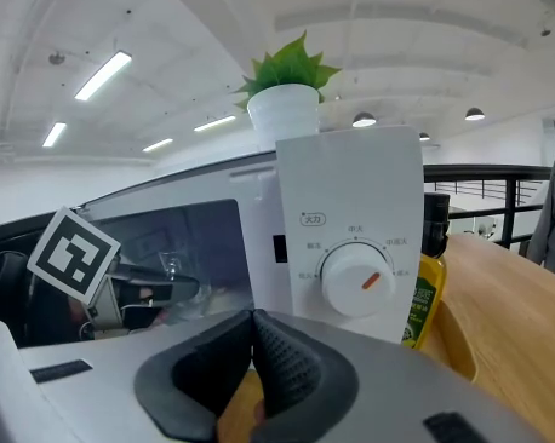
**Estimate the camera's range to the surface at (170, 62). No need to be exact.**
about 2.47 meters

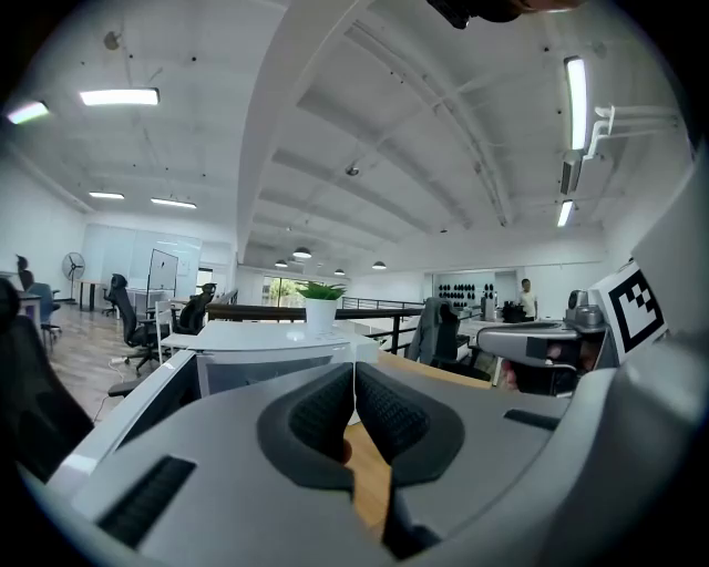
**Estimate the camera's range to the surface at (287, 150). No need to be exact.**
about 2.65 meters

